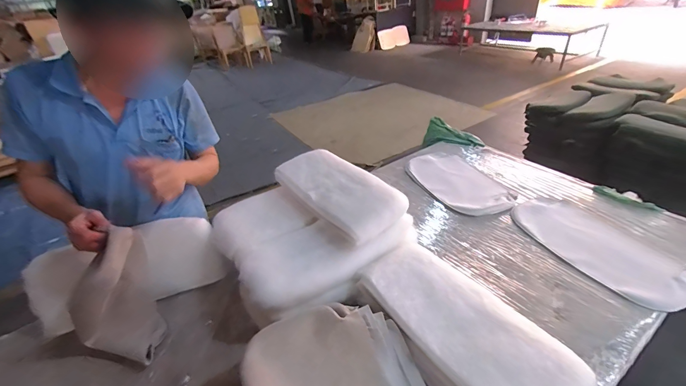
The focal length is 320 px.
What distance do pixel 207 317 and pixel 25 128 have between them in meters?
0.623

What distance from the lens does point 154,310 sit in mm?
808

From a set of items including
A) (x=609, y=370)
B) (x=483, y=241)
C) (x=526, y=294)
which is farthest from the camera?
(x=483, y=241)

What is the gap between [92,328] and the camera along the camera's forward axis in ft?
2.435

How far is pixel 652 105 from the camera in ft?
5.510

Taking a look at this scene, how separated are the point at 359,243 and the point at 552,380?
0.451 m

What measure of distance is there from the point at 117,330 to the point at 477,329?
827 millimetres

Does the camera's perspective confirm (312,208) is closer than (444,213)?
Yes

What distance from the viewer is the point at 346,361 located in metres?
0.617

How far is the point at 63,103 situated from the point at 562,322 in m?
1.277

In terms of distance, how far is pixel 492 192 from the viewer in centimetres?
119.7

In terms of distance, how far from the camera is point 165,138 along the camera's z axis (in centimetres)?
89.7

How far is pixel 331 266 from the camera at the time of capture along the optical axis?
774 mm

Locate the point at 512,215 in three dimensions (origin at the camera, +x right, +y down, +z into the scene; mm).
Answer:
(579, 77, 1086)

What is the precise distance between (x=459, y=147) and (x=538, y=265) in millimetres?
770

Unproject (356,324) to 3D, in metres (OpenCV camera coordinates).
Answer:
(0.027, 0.261, 0.632)

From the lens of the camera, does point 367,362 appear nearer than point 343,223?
Yes

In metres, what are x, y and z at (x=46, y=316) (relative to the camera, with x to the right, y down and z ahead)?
(-0.794, 0.331, 0.854)

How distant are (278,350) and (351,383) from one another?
6.03 inches

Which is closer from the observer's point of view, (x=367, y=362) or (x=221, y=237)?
(x=367, y=362)

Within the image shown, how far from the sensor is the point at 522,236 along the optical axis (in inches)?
39.59

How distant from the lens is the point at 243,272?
2.481 feet

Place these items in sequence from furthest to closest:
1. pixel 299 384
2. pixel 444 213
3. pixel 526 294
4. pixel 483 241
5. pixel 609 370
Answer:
pixel 444 213 → pixel 483 241 → pixel 526 294 → pixel 609 370 → pixel 299 384
